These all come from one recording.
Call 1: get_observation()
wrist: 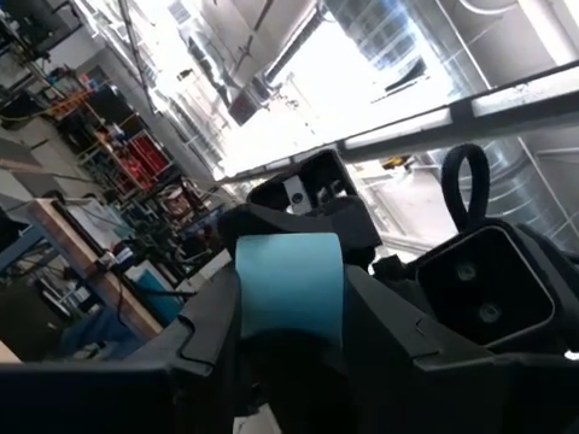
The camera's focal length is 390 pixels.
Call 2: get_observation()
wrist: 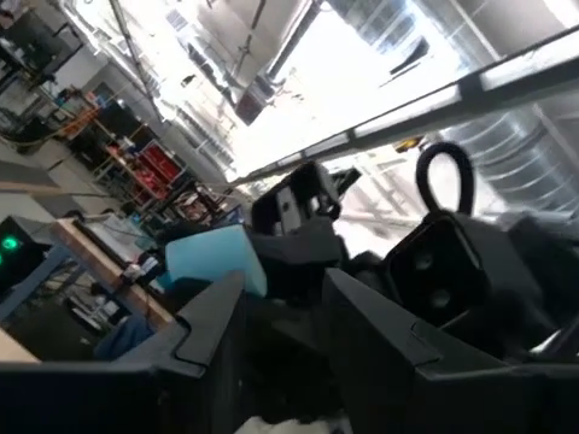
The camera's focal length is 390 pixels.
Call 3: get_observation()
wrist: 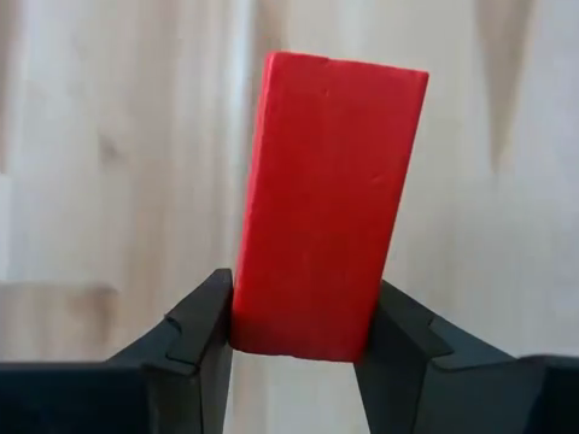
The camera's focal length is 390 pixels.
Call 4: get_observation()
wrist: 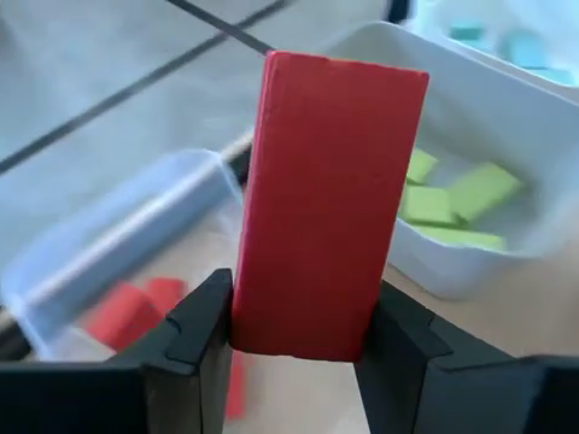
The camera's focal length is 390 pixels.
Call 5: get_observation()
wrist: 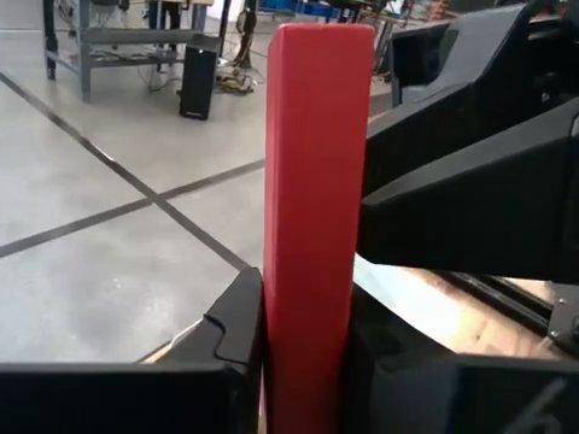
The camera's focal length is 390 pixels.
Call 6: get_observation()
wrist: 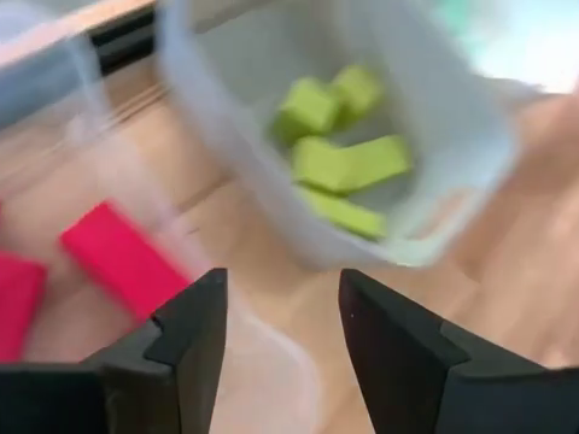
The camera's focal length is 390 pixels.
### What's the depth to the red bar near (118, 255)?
18 cm

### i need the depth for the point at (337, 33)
29 cm

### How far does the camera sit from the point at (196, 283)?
9 cm

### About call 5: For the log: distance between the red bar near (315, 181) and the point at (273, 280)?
2 cm

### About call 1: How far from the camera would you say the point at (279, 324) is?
10 cm

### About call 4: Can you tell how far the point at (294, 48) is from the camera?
195 cm

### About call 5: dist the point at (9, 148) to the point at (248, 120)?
199 cm

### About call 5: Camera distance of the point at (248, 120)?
366 cm

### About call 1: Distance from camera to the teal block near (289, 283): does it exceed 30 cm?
no

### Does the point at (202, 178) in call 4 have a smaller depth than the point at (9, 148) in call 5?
yes

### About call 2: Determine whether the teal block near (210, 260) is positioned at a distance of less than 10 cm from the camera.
no

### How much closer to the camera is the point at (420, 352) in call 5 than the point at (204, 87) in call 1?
516 cm

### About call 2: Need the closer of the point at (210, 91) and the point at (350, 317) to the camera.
the point at (350, 317)

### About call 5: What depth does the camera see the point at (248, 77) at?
470 cm

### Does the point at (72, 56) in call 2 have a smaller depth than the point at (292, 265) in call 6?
no

